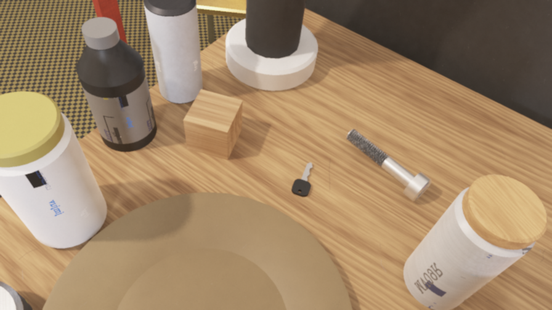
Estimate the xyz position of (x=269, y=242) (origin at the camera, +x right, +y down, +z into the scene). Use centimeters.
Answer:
(-0.6, 8.5, 42.2)

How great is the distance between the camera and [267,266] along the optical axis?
413mm

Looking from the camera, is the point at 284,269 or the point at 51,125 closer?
the point at 51,125

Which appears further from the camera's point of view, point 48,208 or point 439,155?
point 439,155

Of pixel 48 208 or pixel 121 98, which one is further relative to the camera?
pixel 121 98

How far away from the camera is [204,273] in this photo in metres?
0.41

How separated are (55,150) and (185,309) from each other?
0.575ft

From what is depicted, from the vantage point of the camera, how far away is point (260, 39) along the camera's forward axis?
1.736 ft

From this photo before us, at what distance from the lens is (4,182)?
1.042 ft

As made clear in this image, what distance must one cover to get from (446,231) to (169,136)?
0.32m

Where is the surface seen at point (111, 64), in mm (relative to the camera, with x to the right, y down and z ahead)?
(-152, -83, 400)

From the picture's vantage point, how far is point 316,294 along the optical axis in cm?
39.4

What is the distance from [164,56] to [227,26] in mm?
1684

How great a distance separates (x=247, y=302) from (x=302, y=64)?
297 mm

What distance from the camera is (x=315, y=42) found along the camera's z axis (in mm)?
573

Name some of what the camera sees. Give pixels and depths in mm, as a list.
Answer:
- bolt (391,166): 477 mm
- bottle (116,87): 409 mm
- jar (47,172): 323 mm
- cube (213,124): 456 mm

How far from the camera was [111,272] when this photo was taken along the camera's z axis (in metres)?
0.39

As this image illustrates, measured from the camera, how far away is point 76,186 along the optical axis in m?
0.36
